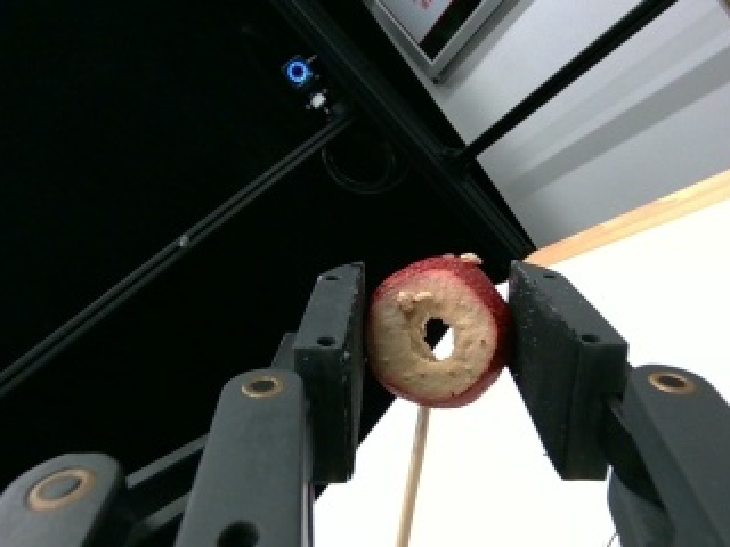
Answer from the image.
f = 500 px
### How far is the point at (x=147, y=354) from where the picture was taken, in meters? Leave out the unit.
1.157

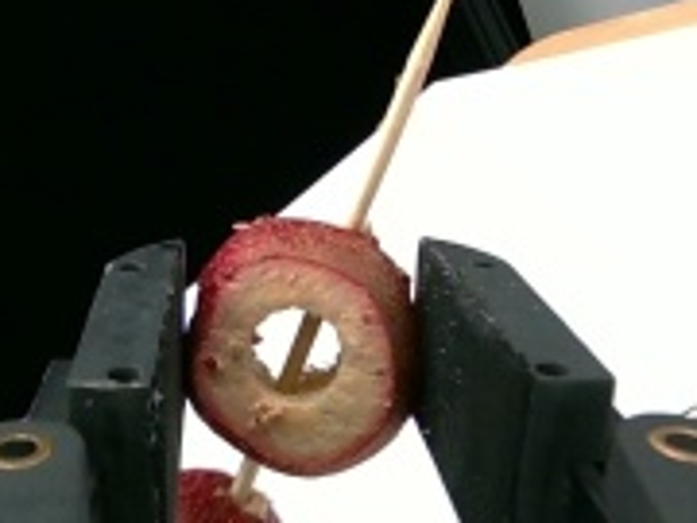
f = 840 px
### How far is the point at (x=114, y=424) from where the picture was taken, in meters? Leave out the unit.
0.071

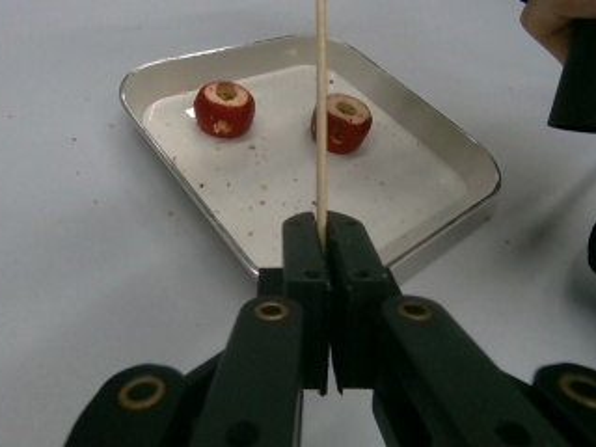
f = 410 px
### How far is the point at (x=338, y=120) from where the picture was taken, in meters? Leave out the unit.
0.197

